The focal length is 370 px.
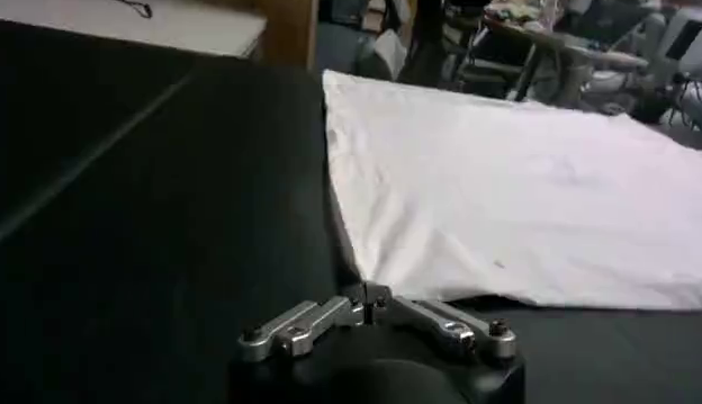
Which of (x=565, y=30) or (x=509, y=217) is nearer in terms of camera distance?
(x=509, y=217)

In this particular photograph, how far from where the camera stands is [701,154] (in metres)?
0.558

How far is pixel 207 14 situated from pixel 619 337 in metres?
1.042

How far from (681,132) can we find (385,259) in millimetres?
698

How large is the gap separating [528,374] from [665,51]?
7.153ft

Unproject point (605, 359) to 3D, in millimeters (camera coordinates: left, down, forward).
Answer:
(-152, 94, 222)

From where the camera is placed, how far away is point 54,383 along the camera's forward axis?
163 mm

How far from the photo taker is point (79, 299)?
19.8 cm

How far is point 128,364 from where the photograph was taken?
0.175 meters

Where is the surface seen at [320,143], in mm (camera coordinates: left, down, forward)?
(34, -63, 403)

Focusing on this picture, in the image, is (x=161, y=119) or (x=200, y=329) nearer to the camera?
(x=200, y=329)

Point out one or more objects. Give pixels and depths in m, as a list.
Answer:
- T-shirt [518,196]: 0.365 m

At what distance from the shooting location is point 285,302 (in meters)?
0.221

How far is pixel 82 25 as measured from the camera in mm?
649

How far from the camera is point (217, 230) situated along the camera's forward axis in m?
0.263

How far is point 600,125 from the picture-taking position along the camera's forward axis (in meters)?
0.602

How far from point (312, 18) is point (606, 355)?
100.2cm

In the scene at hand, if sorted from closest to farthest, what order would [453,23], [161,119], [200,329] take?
[200,329] < [161,119] < [453,23]
